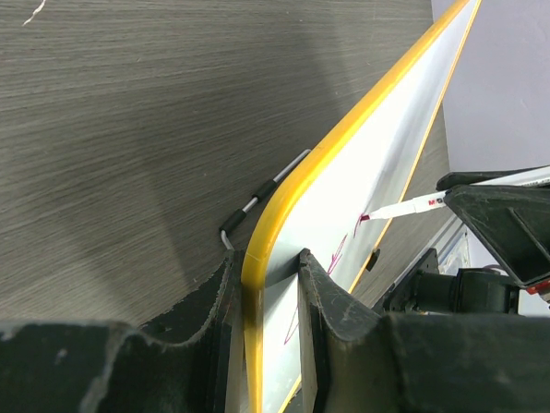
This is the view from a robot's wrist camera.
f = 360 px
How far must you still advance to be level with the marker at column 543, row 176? 7.1 centimetres
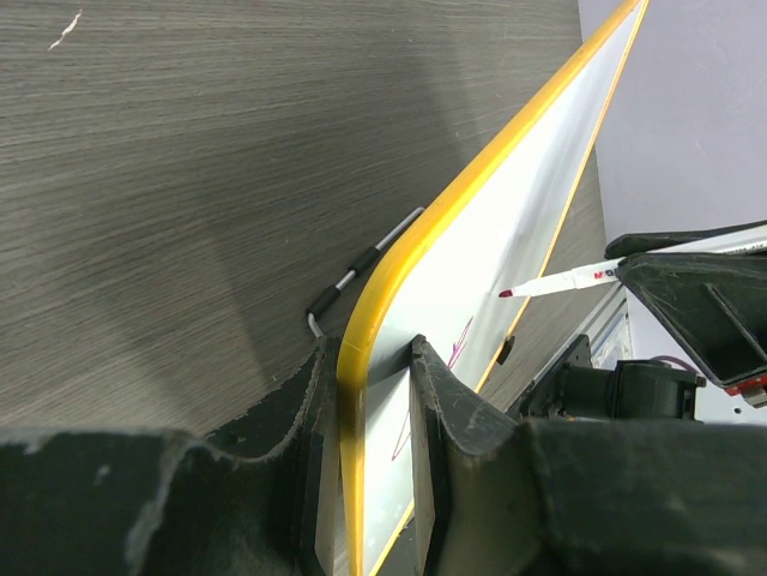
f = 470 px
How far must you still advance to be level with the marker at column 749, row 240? 6.3 centimetres
